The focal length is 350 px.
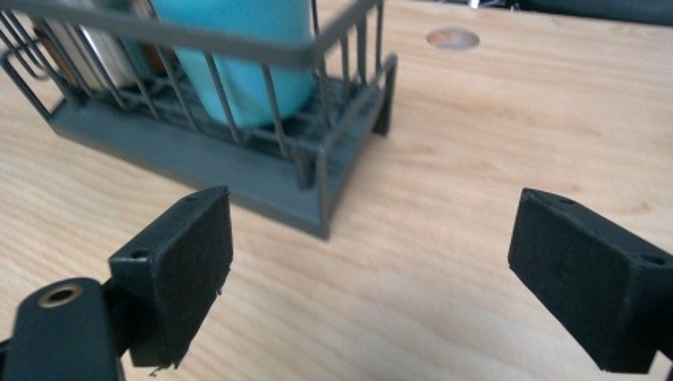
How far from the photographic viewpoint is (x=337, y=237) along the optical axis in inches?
7.17

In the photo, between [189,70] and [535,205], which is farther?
[189,70]

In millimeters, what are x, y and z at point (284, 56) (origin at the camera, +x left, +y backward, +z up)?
(16, -111, 43)

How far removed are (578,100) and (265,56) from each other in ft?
0.805

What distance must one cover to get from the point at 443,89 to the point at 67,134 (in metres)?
0.281

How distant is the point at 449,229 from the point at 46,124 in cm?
30.7

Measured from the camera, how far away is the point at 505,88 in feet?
0.878

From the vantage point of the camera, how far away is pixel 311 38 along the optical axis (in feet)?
0.364

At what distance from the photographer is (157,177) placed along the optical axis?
22.0 cm

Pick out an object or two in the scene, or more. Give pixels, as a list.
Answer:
- wire rack [240, 169]

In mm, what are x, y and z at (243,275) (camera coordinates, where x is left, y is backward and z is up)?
(46, -171, -42)

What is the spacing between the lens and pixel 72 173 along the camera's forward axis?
0.228m

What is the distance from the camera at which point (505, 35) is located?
12.88 inches

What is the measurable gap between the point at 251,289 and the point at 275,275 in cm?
1.3

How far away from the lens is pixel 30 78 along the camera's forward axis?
31.9cm

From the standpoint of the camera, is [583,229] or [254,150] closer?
[583,229]

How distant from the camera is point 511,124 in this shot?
238mm

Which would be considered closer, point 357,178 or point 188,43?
point 188,43
